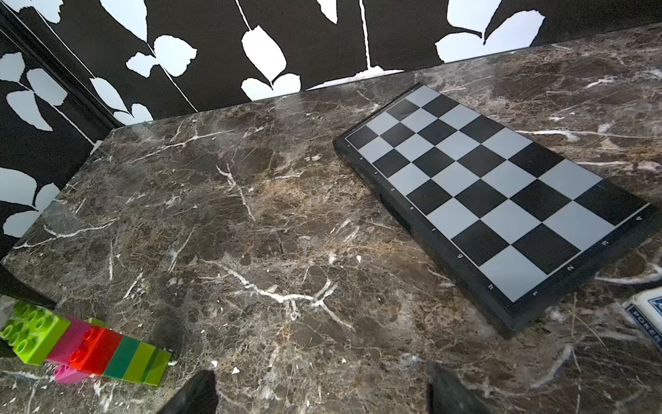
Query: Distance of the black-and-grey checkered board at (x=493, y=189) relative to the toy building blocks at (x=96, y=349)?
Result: I'd say 0.373 m.
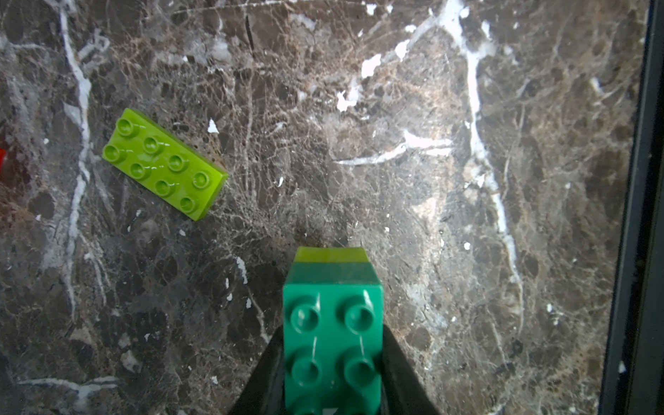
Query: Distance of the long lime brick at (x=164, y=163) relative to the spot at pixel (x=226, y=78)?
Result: I'd say 0.059 m.
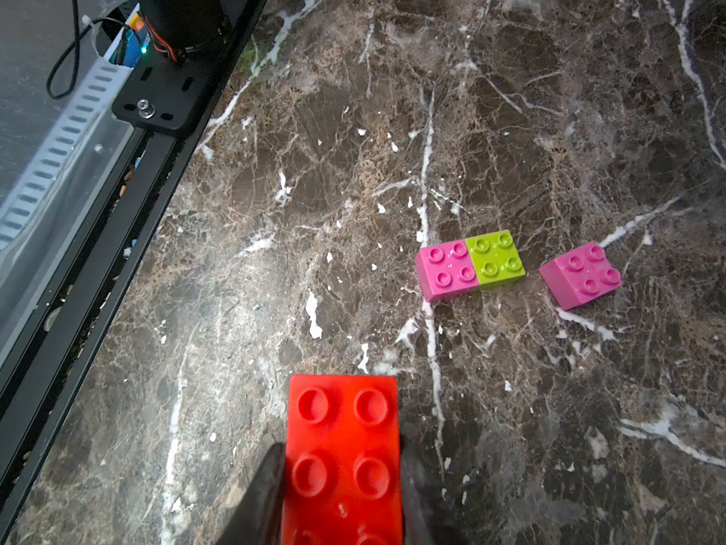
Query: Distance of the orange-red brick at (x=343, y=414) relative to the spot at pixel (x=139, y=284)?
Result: I'd say 0.209 m.
